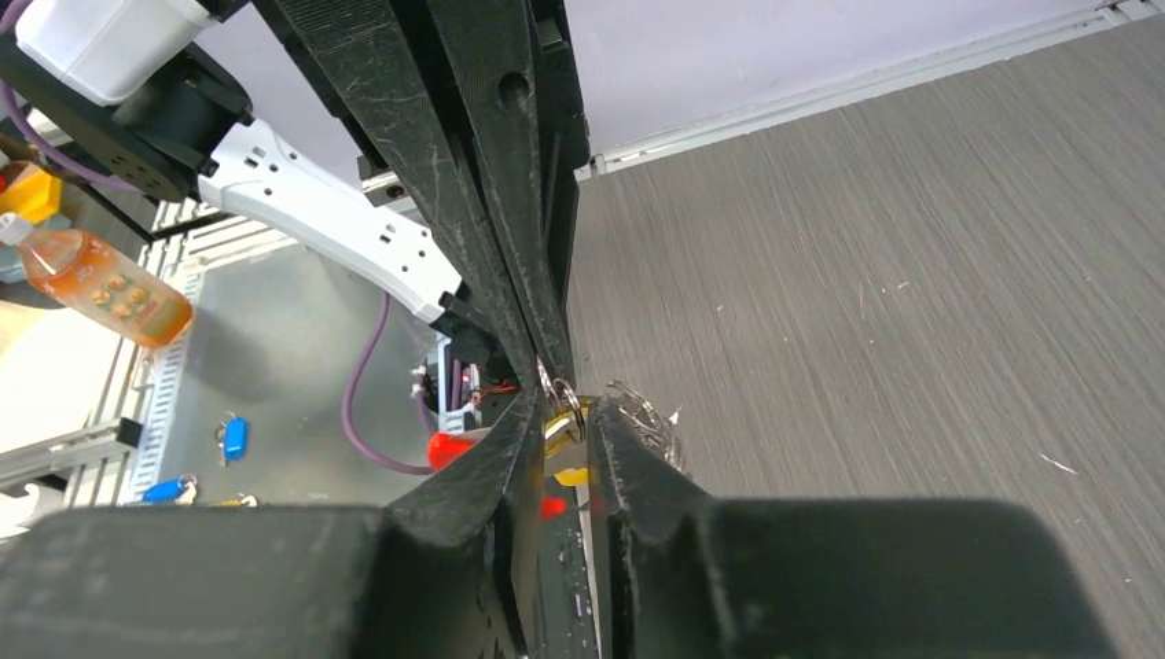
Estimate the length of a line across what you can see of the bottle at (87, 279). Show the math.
Real span: about 7.6 cm
Edges: (72, 307), (108, 246)
Apparent span = sqrt((108 - 72)^2 + (307 - 246)^2) = 71 px
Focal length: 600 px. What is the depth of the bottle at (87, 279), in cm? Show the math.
Distance from the camera = focal length * real span / apparent span = 600 * 7.6 / 71 = 64.2 cm
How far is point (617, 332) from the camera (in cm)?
59.7
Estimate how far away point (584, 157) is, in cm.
20.3
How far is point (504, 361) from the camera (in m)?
0.527
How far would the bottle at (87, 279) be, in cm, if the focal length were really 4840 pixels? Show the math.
Distance from the camera = focal length * real span / apparent span = 4840 * 7.6 / 71 = 518.1 cm
